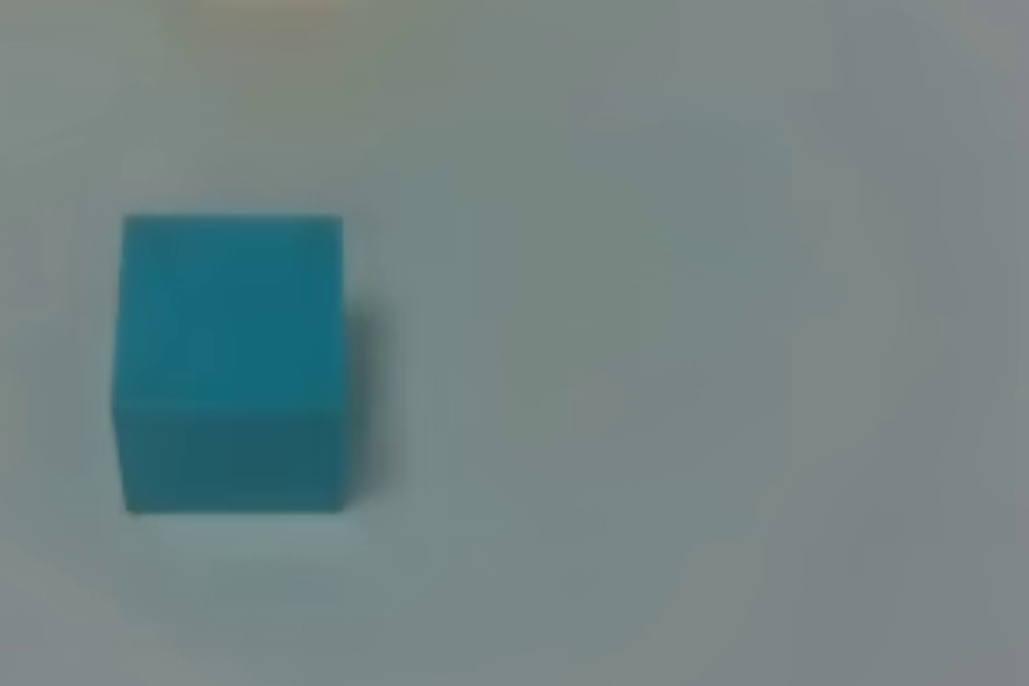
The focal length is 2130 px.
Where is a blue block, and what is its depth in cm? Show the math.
Pixel: (229, 390)
Edge pixels: (231, 218), (231, 512)
Span in pixels = 512 - 218 = 294 px
Physical span ≈ 5.6 cm
Distance = focal length * physical span / span in pixels = 2130 * 5.6 / 294 = 40.6 cm
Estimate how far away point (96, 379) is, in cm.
42.2
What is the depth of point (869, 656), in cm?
39.3
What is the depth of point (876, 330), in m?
0.436
